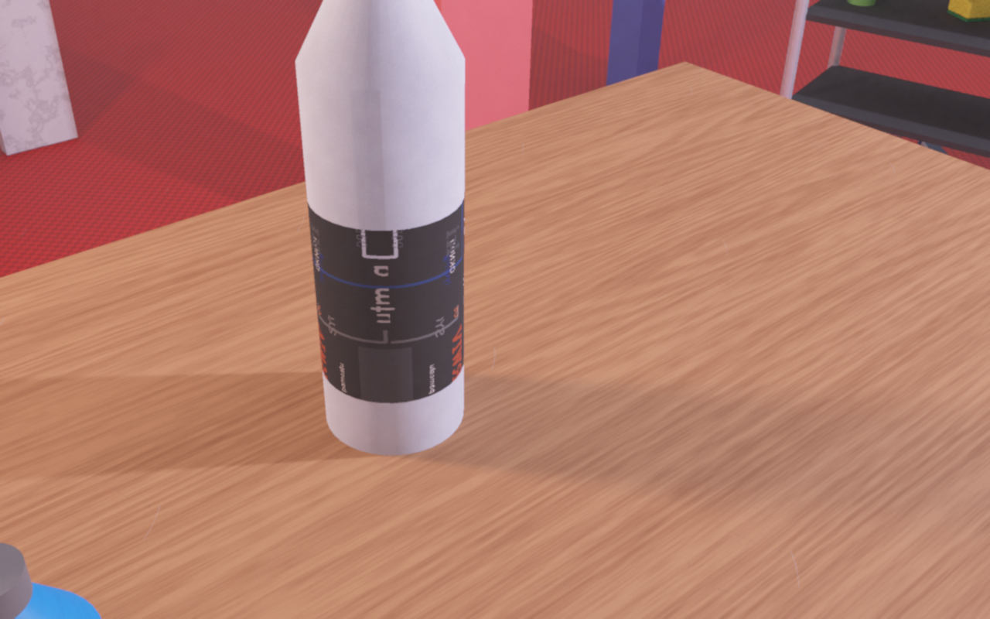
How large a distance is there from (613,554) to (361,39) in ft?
0.989

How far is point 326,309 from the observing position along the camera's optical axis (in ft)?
1.954

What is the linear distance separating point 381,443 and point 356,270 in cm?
12.1

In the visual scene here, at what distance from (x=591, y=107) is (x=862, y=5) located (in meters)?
1.026

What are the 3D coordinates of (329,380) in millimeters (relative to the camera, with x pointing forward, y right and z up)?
(627, -100, -43)

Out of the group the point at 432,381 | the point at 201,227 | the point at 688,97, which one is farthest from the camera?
the point at 688,97

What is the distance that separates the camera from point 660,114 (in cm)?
109.9

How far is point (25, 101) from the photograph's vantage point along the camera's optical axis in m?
2.463

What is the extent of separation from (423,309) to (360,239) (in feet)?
0.188

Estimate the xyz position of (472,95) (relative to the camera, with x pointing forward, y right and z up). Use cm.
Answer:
(189.5, -4.1, 38.9)

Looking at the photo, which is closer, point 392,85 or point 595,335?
point 392,85

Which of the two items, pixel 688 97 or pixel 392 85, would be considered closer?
pixel 392 85

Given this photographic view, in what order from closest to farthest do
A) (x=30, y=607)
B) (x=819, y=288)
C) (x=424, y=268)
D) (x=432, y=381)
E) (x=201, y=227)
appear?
(x=30, y=607) < (x=424, y=268) < (x=432, y=381) < (x=819, y=288) < (x=201, y=227)

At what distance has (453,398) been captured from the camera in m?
0.639

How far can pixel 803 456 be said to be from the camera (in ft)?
2.100

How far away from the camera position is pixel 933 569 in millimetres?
564

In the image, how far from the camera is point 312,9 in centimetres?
350.5

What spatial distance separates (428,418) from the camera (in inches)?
24.69

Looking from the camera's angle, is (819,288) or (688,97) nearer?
(819,288)

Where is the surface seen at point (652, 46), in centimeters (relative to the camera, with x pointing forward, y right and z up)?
(279.0, 42.1, 70.3)

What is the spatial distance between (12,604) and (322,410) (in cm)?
31.8

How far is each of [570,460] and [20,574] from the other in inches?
13.55

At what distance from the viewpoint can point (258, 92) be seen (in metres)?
2.866
